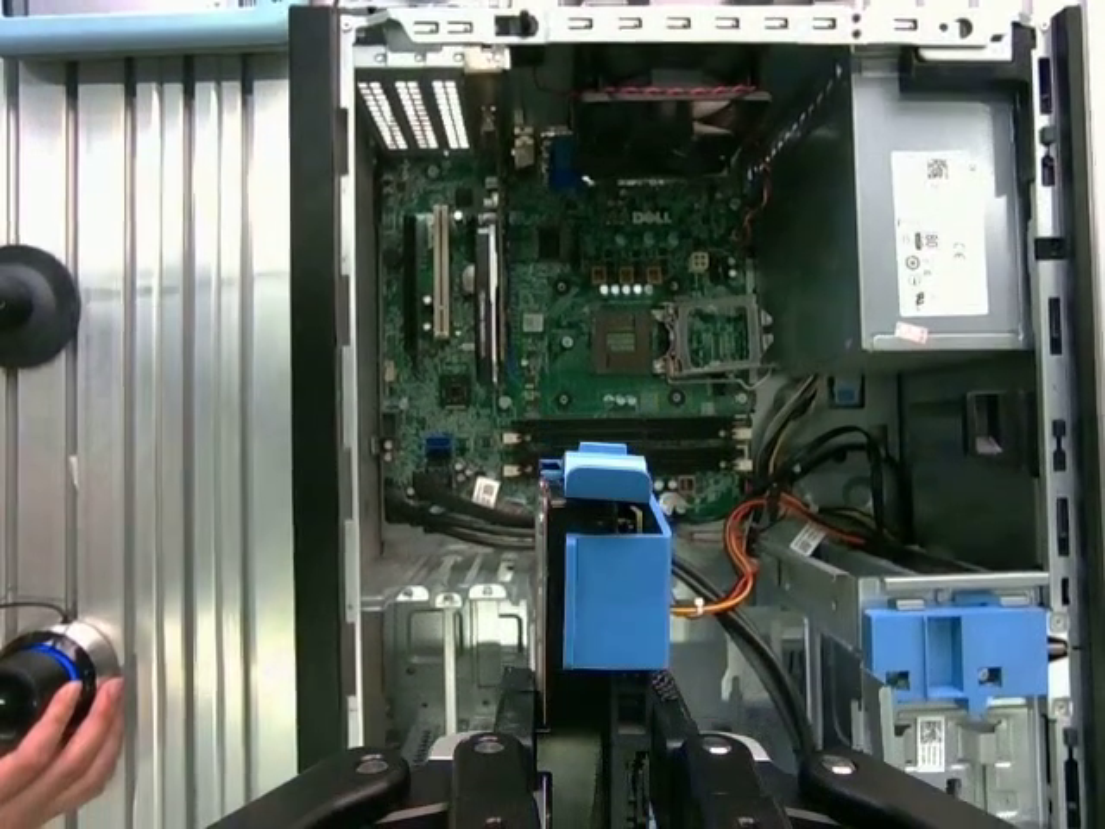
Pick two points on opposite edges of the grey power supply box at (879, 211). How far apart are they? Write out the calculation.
Real size ≈ 15.0 cm
Edge pixels: (760, 218), (1018, 205)
Size in the image = √((1018 - 760)² + (218 - 205)²) = 258 px
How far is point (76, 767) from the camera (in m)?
0.41
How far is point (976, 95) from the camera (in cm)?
32.2
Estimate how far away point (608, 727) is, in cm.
13.4
